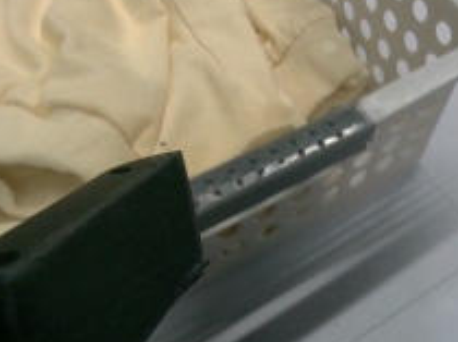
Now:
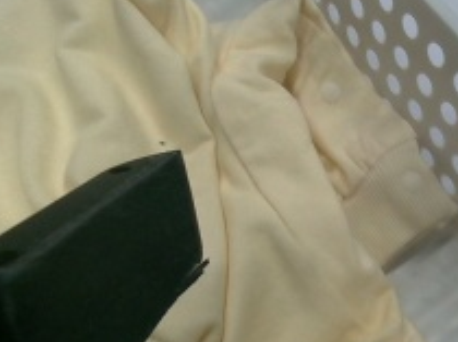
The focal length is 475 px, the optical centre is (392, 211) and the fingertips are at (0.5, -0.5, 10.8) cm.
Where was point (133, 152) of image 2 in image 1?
[99, 11]
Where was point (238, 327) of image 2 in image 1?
[173, 130]
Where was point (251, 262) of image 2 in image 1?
[188, 86]
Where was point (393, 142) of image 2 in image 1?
[315, 17]
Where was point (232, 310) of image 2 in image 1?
[169, 116]
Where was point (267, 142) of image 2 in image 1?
[210, 11]
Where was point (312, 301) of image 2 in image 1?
[237, 119]
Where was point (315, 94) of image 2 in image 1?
out of view
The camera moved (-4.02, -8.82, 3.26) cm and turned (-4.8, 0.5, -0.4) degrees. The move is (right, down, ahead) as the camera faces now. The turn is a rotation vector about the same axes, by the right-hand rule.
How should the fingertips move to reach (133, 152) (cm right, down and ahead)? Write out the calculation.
In image 1: (99, 11)
Lens distortion: small
Without the rotation = (99, 11) rotated by (4.8, -0.5, 0.4) degrees = (83, -41)
Shift in y = -41 - 152 = -193 px
Pixels from centre = -41 - 211 = -252 px
Depth = (focal length * move down - pixels from centre * move ahead) / shift = (475 * (-8.82) - (-252) * 3.26) / (-193) = (-4189.5 - (-821.52)) / (-193) = -3367.98 / (-193) = 17.5 cm
Right of the camera = (x - centre x) * depth / focal length = (133 - 392) * 17.5 / 475 = -9.5 cm
Down from the camera = (y - centre y) * depth / focal length = (152 - 211) * 17.5 / 475 = -2.2 cm
From the fingertips = (right, down, depth) - fingertips = (-9.5, -2.2, 17.5) - (0.5, -0.5, 10.8) = (-10.0, -1.7, 6.7) cm
Between the fingers? no
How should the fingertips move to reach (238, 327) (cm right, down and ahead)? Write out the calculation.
In image 1: (173, 130)
Lens distortion: small
Without the rotation = (173, 130) rotated by (4.8, -0.5, 0.4) degrees = (165, 86)
Shift in y = 86 - 327 = -241 px
Pixels from centre = 86 - 211 = -125 px
Depth = (focal length * move down - pixels from centre * move ahead) / shift = (475 * (-8.82) - (-125) * 3.26) / (-241) = (-4189.5 - (-407.5)) / (-241) = -3782 / (-241) = 15.7 cm
Right of the camera = (x - centre x) * depth / focal length = (238 - 392) * 15.7 / 475 = -5.1 cm
Down from the camera = (y - centre y) * depth / focal length = (327 - 211) * 15.7 / 475 = 3.8 cm
From the fingertips = (right, down, depth) - fingertips = (-5.1, 3.8, 15.7) - (0.5, -0.5, 10.8) = (-5.6, 4.3, 4.9) cm
Between the fingers? no
